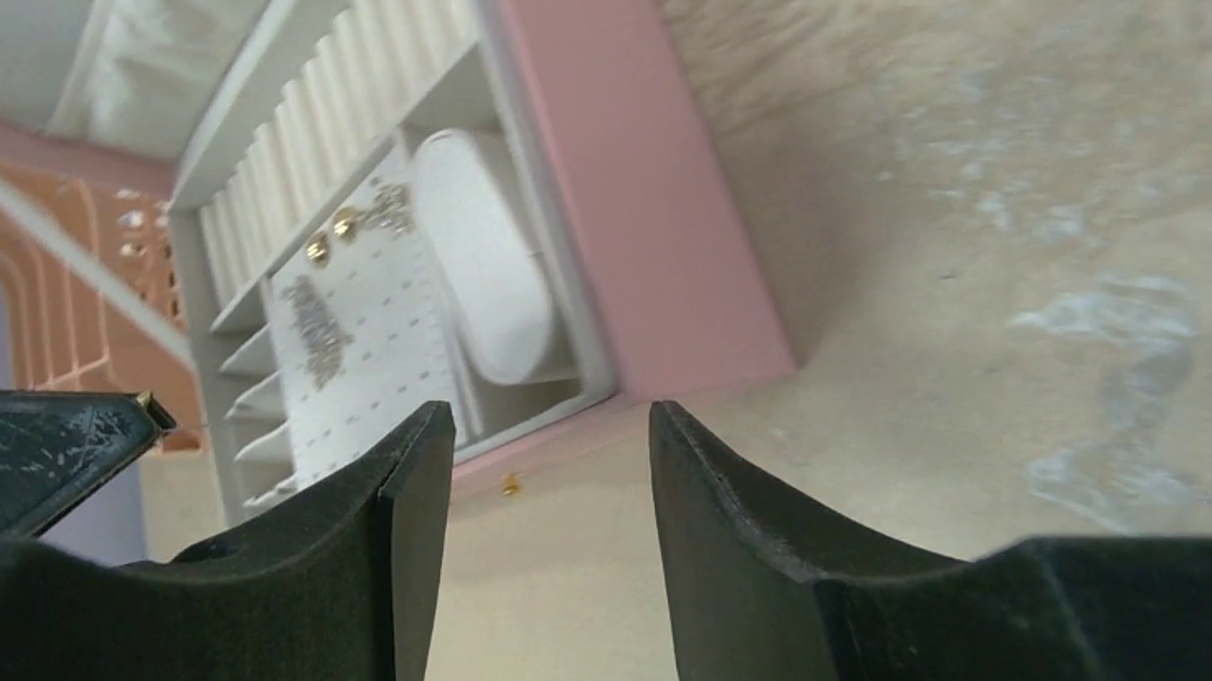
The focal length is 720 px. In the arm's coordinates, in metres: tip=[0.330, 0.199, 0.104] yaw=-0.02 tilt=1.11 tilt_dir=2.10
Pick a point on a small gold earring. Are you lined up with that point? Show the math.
Small gold earring: pixel (319, 248)
Spot straight below the gripper: (583, 410)
Gap right in the image: about -0.129 m
Gap up in the image: about 0.044 m
Image right, in the arm's axes = (cos(yaw), sin(yaw)) = (cos(-0.02), sin(-0.02)) = (1.000, -0.020)
Image up, in the arm's axes = (-sin(yaw), cos(yaw)) = (0.020, 1.000)
Move = gap right * image right + gap up * image up = -0.129 * (1.000, -0.020) + 0.044 * (0.020, 1.000) = (-0.128, 0.047) m
Goal = tip + move = (0.330, 0.199) + (-0.128, 0.047) = (0.202, 0.246) m
Distance to move = sqrt((-0.128)^2 + 0.047^2) = 0.136 m
Lined up (within 0.02 m)? 0.136 >= 0.02, so no
